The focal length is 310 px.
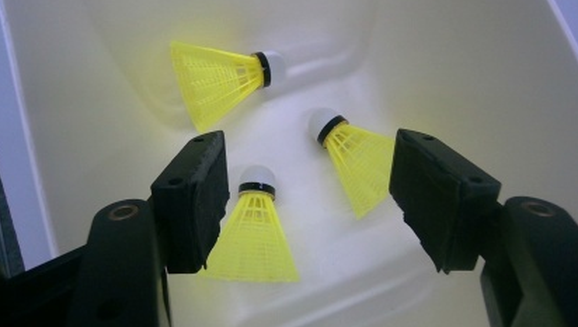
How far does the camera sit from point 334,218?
9.18 inches

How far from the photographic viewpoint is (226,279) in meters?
0.217

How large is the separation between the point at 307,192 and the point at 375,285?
0.085 m

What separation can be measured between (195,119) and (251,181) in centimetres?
5.6

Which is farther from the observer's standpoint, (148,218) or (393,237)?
(393,237)

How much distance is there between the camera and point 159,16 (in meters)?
0.178

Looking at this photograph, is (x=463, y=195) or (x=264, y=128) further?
(x=264, y=128)

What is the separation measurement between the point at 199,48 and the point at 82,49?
69mm

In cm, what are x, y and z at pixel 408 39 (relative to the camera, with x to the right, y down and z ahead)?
(7.5, -7.7, 19.0)

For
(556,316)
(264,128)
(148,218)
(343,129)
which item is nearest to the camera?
(556,316)

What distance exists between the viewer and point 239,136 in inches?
9.42

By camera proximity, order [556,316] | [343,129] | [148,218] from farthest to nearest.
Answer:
[343,129], [148,218], [556,316]

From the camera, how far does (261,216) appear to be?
203 mm

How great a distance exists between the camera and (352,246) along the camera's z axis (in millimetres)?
230

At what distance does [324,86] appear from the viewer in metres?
0.250

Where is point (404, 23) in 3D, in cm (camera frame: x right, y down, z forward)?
(7.2, -8.7, 18.8)

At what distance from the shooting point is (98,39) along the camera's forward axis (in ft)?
0.521

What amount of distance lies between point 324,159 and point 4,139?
251mm

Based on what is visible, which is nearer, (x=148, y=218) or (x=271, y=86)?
(x=148, y=218)

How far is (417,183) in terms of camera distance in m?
0.092

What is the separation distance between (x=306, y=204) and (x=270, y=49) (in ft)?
0.417

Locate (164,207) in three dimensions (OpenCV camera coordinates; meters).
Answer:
(-0.031, 0.011, 0.075)

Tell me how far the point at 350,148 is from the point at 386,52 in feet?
0.243
